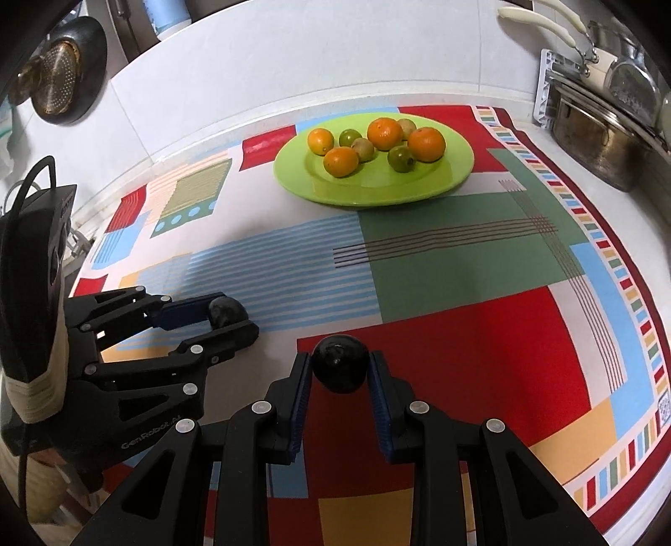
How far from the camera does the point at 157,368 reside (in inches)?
3.59

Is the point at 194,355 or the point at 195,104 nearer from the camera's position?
the point at 194,355

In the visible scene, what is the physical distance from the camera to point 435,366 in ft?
0.440

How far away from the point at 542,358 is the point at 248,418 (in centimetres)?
16.3

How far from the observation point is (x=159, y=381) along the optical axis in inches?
3.59

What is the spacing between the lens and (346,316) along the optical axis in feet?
0.527

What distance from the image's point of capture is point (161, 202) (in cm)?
31.0

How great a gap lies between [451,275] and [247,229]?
178 millimetres

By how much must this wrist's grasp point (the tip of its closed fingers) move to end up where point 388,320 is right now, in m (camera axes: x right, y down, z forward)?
(0.029, -0.017, 0.025)

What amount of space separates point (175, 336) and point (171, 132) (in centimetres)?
34.7

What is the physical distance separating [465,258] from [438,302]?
4.4 centimetres

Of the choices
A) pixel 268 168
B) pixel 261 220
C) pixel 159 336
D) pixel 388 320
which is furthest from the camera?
pixel 268 168

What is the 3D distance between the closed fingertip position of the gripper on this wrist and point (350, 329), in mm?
29

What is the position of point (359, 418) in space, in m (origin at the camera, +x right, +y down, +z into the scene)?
(0.011, 0.069, 0.126)

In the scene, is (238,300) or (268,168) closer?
(238,300)

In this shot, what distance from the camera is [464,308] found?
0.490ft

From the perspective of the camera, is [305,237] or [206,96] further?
[206,96]

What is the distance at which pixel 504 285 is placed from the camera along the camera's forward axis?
152 mm

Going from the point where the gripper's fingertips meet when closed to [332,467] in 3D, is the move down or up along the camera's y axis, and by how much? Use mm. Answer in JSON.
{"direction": "down", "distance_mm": 57}

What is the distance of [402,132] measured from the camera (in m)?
0.236

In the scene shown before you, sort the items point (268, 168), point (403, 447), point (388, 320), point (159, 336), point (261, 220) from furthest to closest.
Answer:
point (268, 168) > point (261, 220) > point (159, 336) > point (388, 320) > point (403, 447)

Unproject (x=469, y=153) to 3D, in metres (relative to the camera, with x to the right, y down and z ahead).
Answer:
(0.133, -0.138, 0.212)

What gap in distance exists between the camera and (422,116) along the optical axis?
0.294m

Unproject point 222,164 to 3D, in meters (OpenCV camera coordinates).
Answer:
(-0.171, -0.182, 0.320)

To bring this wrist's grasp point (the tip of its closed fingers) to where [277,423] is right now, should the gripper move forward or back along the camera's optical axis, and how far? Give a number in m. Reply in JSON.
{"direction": "back", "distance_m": 0.056}

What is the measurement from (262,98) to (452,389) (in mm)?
411

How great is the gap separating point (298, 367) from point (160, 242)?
0.259 meters
